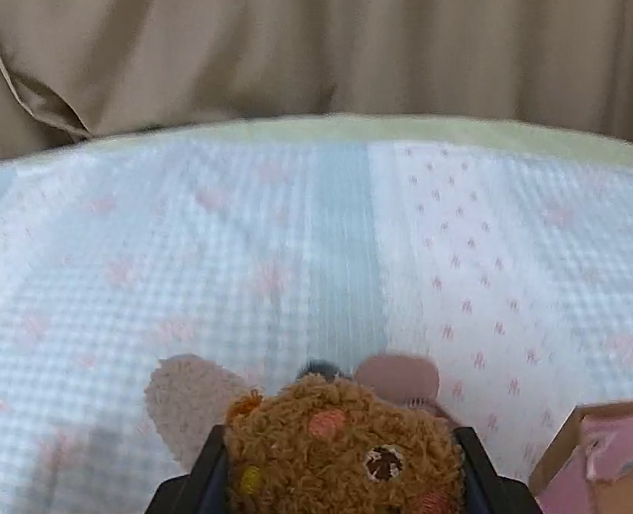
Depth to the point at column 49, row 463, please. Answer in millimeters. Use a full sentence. The point at column 49, row 463 is at a depth of 326 millimeters.
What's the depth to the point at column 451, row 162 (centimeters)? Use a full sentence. Measured from the camera, the point at column 451, row 162 is 61.1 centimeters away.
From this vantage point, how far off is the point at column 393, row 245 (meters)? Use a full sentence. The point at column 393, row 245 has a depth from the camera of 0.493 meters.
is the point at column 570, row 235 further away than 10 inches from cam Yes.
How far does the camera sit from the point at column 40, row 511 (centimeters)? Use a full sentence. From the lens, the point at column 40, row 511 is about 29.3 centimeters away.
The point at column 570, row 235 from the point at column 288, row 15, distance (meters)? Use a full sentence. The direct distance between the point at column 570, row 235 and the point at column 288, row 15 works out to 0.504 meters.
